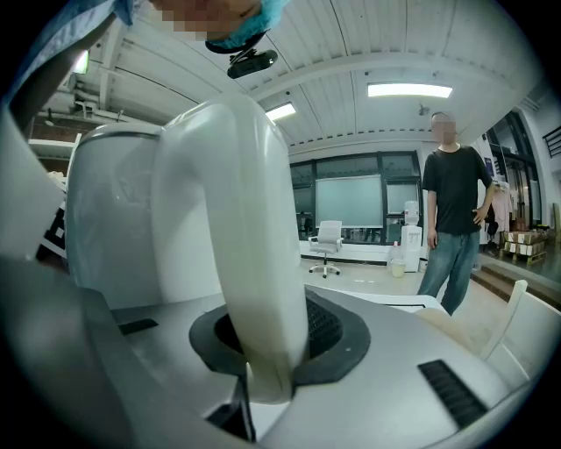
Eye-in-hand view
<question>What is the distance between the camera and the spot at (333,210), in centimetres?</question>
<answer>The depth is 311.3 cm.</answer>
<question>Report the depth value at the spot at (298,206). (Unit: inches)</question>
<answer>Depth: 139.6 in.</answer>
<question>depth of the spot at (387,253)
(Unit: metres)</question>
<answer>Its depth is about 2.368 m.</answer>
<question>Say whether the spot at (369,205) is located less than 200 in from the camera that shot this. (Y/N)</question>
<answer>Y</answer>
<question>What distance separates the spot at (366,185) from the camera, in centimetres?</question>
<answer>Roughly 276.9 cm.</answer>
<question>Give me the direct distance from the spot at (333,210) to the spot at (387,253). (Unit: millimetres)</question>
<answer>I get 1554 mm.</answer>
